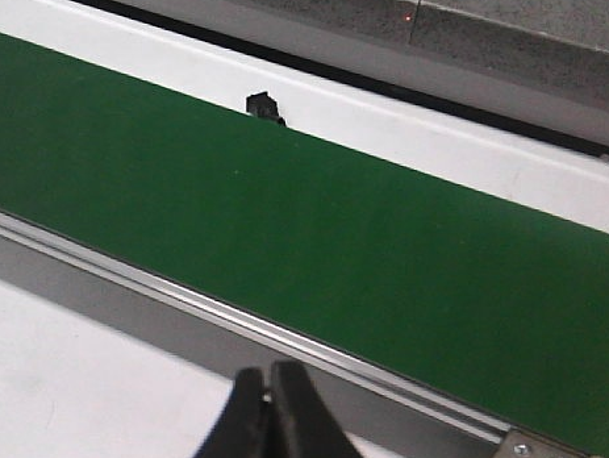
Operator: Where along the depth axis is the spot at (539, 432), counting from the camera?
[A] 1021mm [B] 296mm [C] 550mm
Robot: [B] 296mm
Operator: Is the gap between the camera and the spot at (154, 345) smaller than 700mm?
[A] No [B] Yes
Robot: [B] Yes
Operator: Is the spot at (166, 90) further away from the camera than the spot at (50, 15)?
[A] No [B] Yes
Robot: [A] No
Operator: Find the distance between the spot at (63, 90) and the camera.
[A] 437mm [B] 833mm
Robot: [A] 437mm
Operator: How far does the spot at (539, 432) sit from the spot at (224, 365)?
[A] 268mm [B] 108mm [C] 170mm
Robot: [C] 170mm
